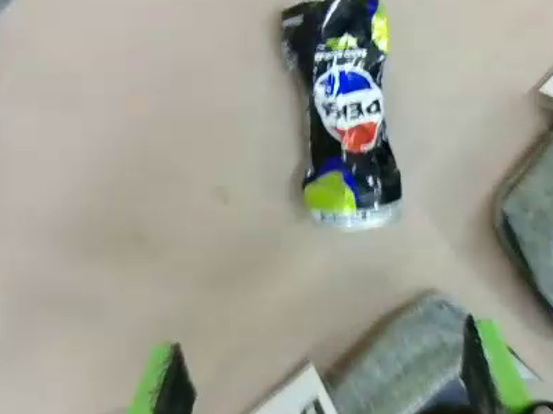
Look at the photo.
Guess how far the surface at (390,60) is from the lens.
Depth: 30.9 cm.
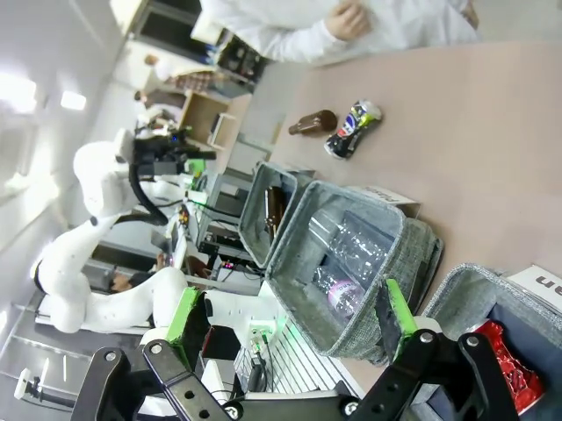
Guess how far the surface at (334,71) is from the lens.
Depth: 81.8 cm.
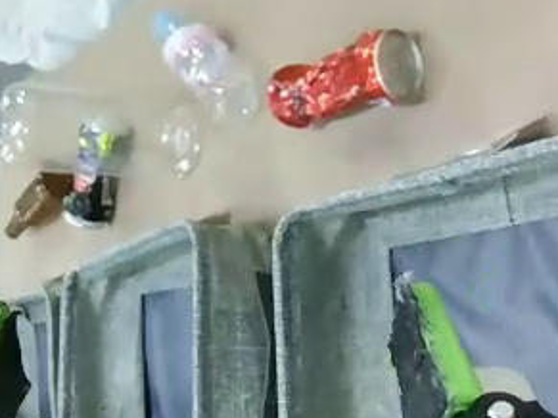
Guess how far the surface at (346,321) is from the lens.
Depth: 51.1 cm.
